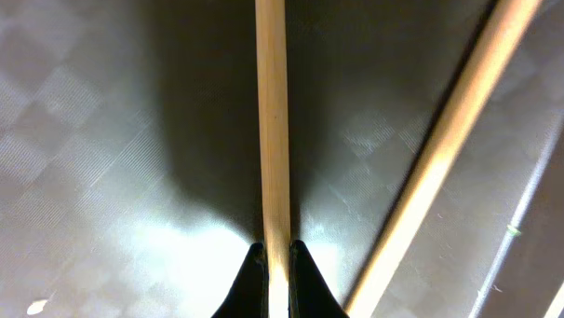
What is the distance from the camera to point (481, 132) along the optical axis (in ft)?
0.295

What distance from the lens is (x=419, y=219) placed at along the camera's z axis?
0.334 ft

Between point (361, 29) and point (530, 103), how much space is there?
5.5cm

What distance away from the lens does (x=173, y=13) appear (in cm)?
7.4

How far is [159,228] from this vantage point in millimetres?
99

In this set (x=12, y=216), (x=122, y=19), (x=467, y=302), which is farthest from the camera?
(x=467, y=302)

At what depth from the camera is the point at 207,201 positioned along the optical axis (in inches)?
3.79

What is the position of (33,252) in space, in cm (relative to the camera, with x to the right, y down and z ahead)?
(-8.4, 3.2, 10.1)

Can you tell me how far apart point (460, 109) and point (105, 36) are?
9.8 cm

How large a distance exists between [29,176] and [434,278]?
0.142 meters

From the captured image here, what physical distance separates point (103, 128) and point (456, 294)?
0.138 metres

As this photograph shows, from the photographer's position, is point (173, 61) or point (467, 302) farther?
point (467, 302)

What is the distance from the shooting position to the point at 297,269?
7.9cm

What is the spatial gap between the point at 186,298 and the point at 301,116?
0.267 feet

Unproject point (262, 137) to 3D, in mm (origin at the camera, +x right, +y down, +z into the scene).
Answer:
(-5, -6, 86)

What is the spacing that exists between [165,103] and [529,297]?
146 mm

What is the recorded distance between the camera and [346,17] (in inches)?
2.99

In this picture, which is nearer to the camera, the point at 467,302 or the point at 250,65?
the point at 250,65

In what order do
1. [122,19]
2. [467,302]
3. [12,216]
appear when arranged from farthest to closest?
[467,302]
[12,216]
[122,19]

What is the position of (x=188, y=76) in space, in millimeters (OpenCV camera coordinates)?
(-25, -22, 79)

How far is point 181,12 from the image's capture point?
0.074 m

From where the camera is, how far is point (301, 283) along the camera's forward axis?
0.239ft

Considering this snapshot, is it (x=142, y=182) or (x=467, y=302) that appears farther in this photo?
(x=467, y=302)
